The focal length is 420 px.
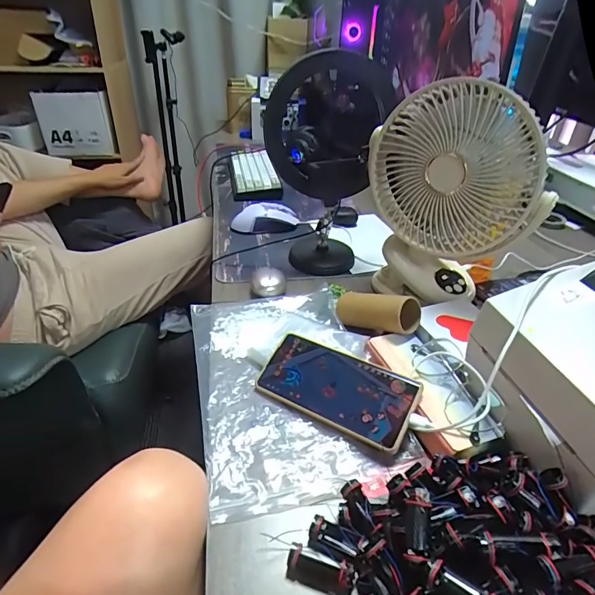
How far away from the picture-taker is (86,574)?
26.9 cm

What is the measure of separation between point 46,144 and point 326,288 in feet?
5.485

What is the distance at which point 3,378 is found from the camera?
664 mm

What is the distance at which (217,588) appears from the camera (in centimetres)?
30.1

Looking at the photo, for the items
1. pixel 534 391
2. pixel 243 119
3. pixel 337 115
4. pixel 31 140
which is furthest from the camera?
pixel 31 140

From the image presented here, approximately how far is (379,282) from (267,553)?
39.7 cm

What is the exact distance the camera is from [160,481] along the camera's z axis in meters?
0.319

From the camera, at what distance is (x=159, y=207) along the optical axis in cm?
195.0

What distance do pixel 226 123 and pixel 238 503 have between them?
4.669 feet

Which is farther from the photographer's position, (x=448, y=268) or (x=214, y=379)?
(x=448, y=268)

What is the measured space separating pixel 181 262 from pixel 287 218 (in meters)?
0.462

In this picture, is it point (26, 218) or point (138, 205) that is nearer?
point (26, 218)

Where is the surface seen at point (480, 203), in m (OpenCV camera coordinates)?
(0.224, -0.115, 0.514)

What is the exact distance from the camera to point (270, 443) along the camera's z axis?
399 mm

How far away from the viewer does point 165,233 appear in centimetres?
115.9

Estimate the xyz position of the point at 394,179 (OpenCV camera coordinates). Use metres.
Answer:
(0.126, -0.154, 0.546)

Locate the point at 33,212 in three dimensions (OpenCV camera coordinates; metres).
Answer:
(-0.789, -0.253, 1.248)

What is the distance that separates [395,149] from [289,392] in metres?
0.330

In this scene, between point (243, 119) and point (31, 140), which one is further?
point (31, 140)

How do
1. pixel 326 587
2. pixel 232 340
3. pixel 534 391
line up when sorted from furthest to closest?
pixel 232 340
pixel 534 391
pixel 326 587

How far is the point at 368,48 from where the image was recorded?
134.0 centimetres

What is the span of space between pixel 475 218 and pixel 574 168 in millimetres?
550

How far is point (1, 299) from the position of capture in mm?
920
